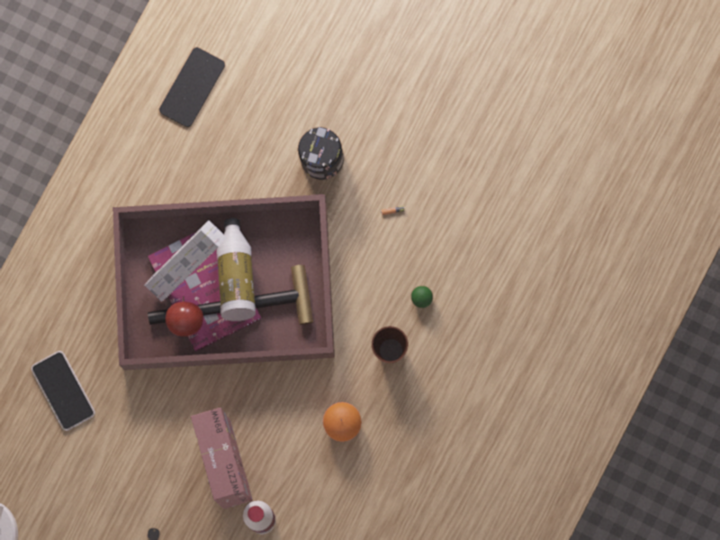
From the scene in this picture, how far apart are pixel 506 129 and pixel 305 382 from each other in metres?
0.62

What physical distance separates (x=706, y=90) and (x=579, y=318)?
50.3 centimetres

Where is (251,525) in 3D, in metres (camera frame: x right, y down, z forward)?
(-0.198, 0.465, 4.909)

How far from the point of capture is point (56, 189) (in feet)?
16.90

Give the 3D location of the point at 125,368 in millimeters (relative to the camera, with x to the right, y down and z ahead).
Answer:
(-441, 185, 5064)

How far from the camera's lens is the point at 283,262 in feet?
16.75

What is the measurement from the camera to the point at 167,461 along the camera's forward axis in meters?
5.05

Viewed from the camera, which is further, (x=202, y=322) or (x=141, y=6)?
(x=141, y=6)

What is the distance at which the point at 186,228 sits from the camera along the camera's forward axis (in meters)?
5.12

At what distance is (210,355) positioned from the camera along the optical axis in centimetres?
501.0

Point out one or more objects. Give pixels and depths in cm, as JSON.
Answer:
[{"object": "ball", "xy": [421, 296], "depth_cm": 504.5}]

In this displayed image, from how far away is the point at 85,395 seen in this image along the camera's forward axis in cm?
507.4

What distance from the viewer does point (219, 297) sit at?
5082mm

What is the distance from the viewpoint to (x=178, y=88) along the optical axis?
16.945 feet

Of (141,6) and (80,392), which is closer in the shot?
(80,392)

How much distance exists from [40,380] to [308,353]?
1.690 ft

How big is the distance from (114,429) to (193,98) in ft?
2.14
